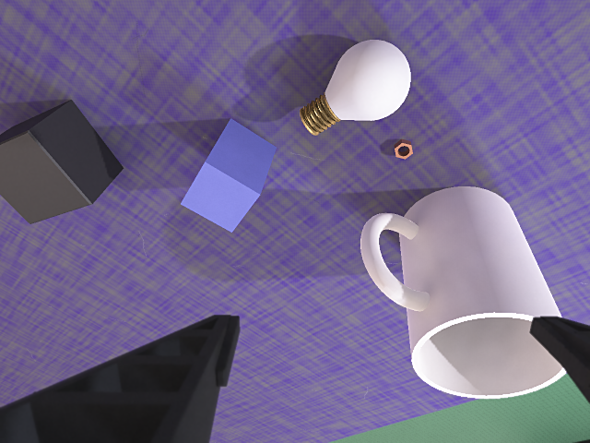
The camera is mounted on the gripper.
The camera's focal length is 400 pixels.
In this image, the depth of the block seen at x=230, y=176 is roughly 20.6 cm.
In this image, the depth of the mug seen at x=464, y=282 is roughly 19.3 cm.
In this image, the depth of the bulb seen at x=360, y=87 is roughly 18.2 cm.
